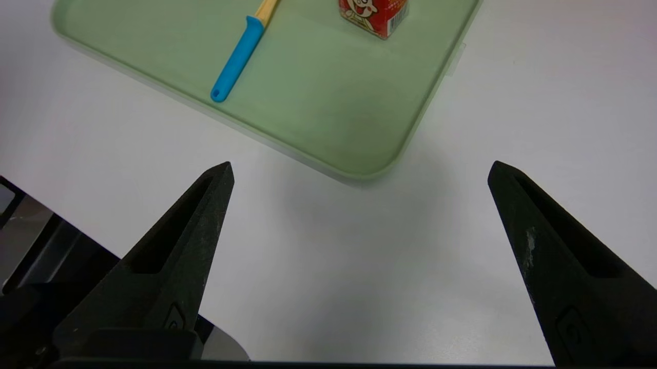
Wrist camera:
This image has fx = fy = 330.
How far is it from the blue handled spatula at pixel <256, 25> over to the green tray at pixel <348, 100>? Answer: Around 10.4 centimeters.
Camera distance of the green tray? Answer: That's 26.5 centimeters.
